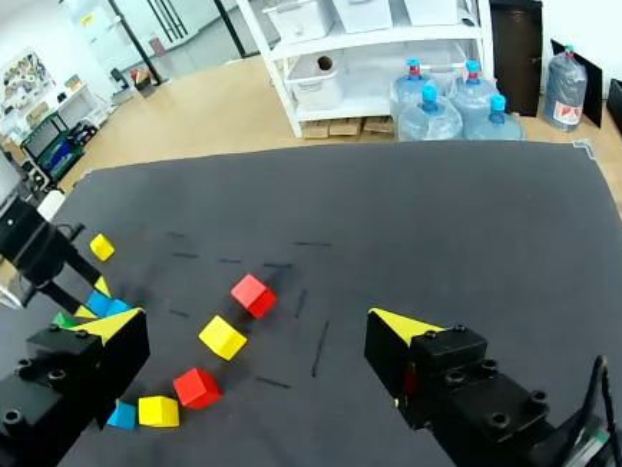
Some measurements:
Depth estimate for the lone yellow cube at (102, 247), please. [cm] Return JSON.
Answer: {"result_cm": 42.7}
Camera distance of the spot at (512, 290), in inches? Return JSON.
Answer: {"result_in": 9.7}
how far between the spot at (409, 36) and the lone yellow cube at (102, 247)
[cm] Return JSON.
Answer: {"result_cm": 139.4}
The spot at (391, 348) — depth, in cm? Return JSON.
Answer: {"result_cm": 9.2}
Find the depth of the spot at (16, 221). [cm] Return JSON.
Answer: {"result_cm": 20.4}
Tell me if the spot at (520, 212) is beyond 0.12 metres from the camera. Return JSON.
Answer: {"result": true}
